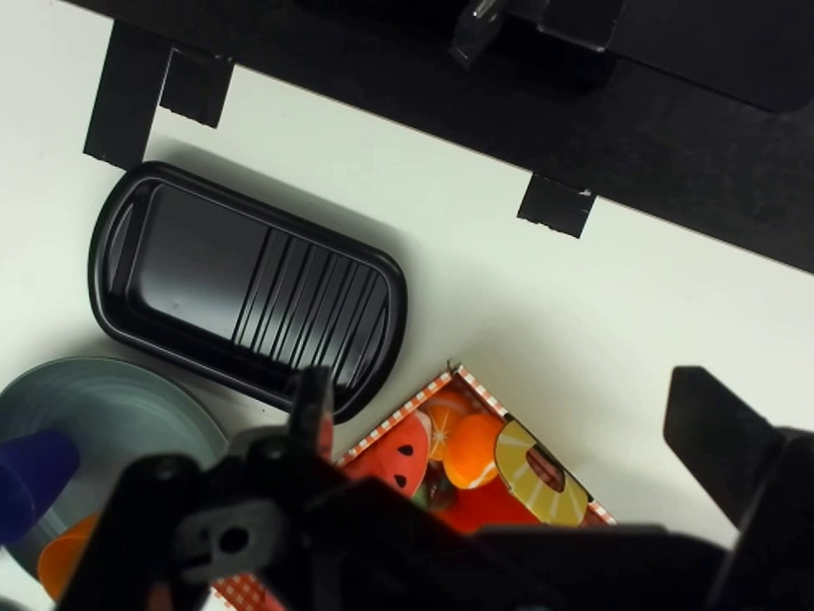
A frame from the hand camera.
Determine whether the black tray is narrower than 9 centimeters. no
Give me the range from the camera to the orange cup. Report lengths in centimetres. 51.6
Nearer to camera: the black tray, or the toy orange @ column 470, row 448? toy orange
